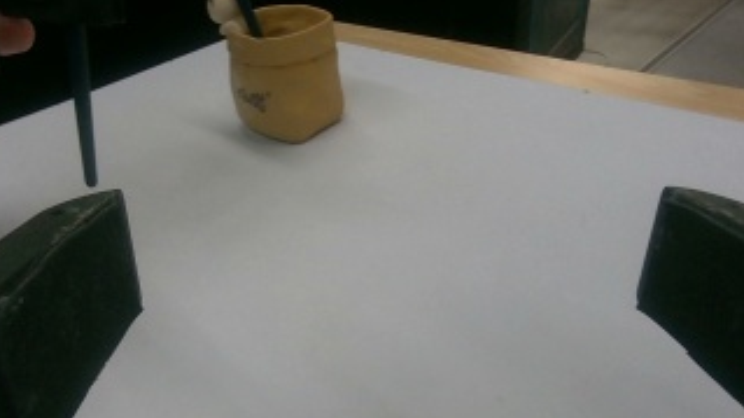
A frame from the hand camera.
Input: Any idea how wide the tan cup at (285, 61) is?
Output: That'd be about 7.6 centimeters.
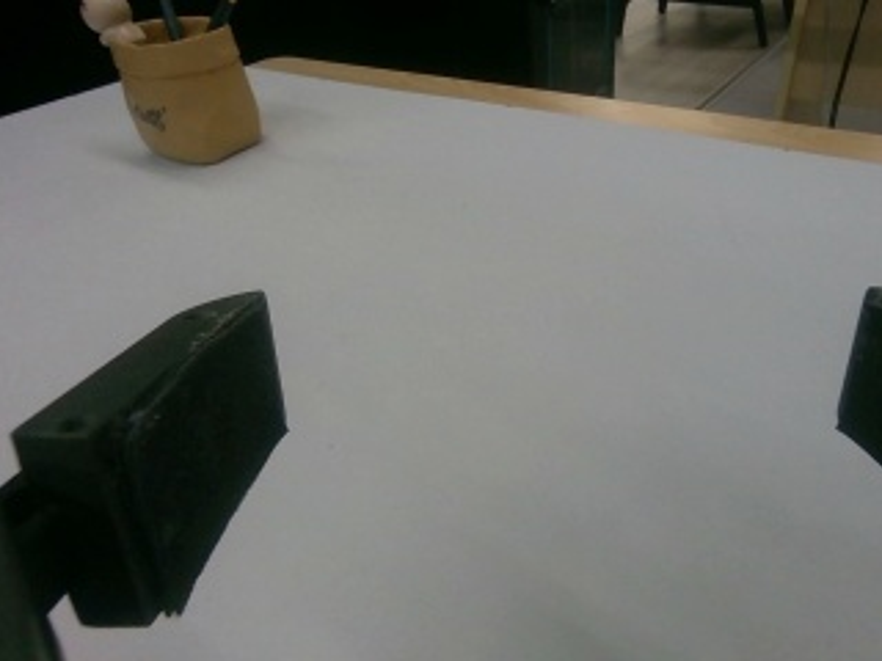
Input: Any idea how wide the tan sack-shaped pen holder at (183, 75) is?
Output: That'd be about 7.5 centimeters.
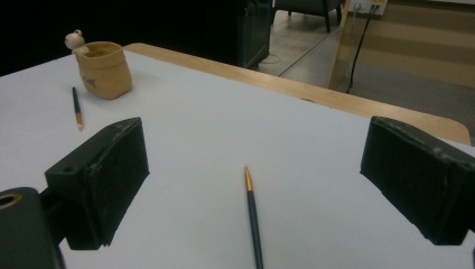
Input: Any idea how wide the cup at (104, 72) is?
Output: That'd be about 7.4 centimeters.
